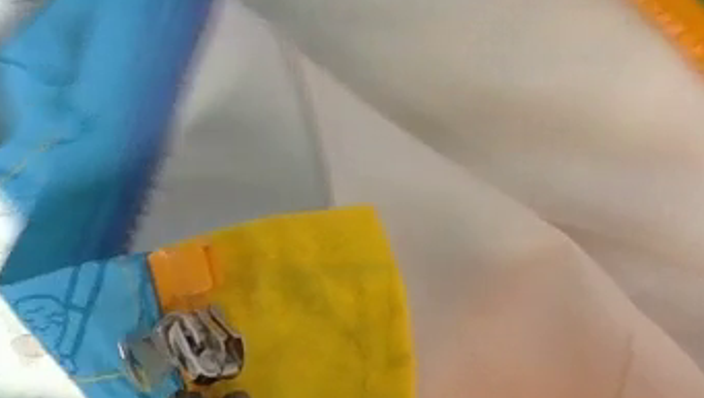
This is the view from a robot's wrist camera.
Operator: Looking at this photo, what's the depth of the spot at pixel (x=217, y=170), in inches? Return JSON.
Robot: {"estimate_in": 7.7}
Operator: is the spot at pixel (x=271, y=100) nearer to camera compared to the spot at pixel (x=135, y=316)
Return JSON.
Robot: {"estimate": false}
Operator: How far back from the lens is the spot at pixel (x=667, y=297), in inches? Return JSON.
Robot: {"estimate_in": 8.7}
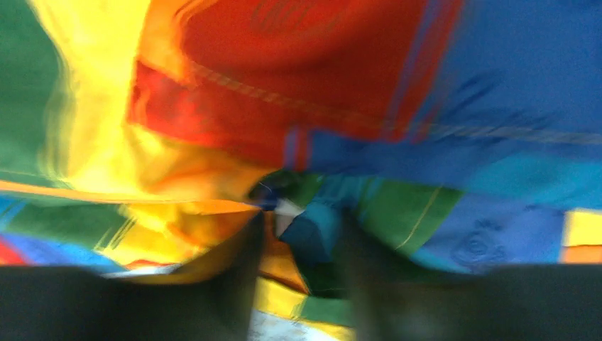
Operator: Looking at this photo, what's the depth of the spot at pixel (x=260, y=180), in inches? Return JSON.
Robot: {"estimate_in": 5.0}
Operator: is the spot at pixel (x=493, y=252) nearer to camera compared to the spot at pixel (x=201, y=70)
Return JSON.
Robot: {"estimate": false}
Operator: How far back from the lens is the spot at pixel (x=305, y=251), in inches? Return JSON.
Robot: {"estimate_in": 5.7}
